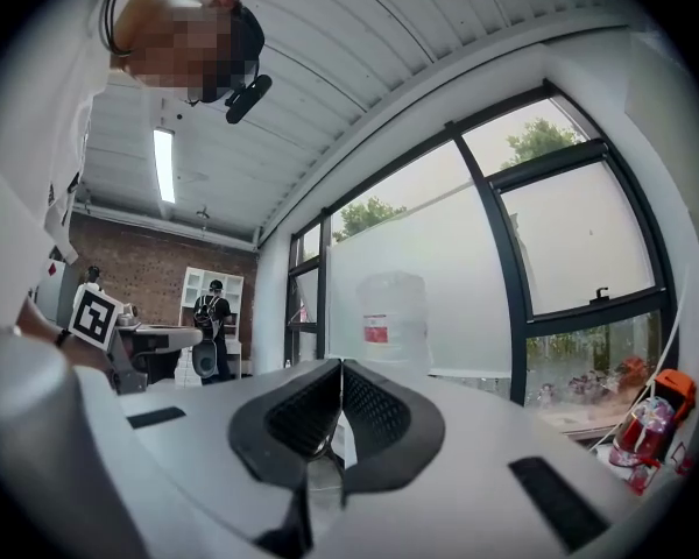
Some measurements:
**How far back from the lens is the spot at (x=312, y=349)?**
Approximately 211.7 cm

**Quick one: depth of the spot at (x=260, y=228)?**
Approximately 291.5 cm

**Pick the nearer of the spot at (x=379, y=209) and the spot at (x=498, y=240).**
The spot at (x=498, y=240)

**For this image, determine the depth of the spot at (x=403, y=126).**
Approximately 108.0 cm

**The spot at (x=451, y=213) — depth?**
Approximately 104.2 cm

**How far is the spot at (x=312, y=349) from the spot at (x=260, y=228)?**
Approximately 228.7 cm

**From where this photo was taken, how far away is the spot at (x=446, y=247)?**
Approximately 104.8 cm

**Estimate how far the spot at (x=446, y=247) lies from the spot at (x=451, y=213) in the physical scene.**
Approximately 23.7 cm

